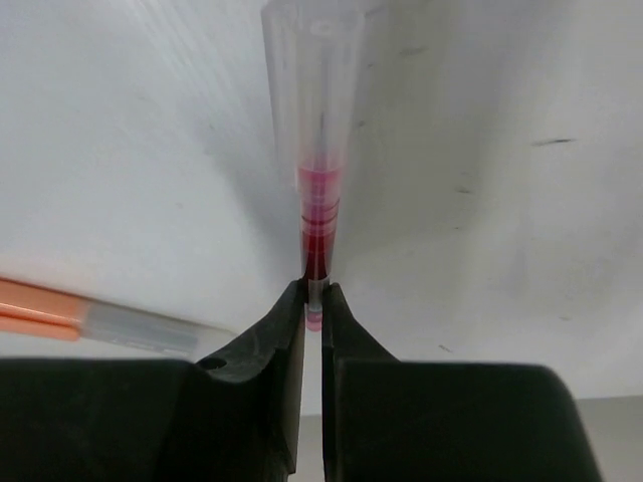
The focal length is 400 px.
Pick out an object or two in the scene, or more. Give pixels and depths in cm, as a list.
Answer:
- orange pen [60,309]: 17.6 cm
- red pen [313,191]: 11.4 cm

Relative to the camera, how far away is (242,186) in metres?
0.122

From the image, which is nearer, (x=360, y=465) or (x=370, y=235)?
(x=360, y=465)

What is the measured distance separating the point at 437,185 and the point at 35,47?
10.7cm

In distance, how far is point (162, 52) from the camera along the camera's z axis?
0.088 meters

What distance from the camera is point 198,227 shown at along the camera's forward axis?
13.9cm

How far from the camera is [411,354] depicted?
0.765ft

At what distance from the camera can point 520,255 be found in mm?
148

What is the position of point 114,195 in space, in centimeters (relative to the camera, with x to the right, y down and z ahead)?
(-7.0, -1.4, 12.6)

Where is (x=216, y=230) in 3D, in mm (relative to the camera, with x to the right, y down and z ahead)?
(-40, -3, 140)

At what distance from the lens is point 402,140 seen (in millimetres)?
106

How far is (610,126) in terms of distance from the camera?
0.101 m

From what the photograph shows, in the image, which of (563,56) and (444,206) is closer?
(563,56)

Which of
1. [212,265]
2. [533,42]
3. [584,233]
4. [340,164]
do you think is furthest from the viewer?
[212,265]

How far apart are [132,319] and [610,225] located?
0.205 m

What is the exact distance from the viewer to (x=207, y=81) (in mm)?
93

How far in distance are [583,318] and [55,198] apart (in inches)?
9.01
